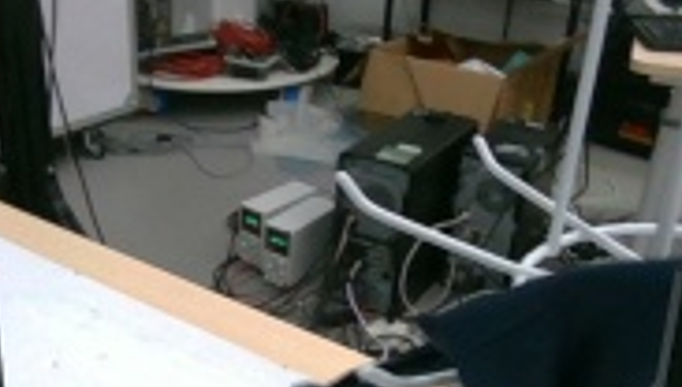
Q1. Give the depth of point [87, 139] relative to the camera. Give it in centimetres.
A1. 264.3 cm

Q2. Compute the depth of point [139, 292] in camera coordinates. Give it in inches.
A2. 24.3 in

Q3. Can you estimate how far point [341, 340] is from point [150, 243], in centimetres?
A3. 64.0 cm

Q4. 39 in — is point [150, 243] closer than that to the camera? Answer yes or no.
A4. no

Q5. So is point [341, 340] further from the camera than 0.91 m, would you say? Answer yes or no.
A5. yes

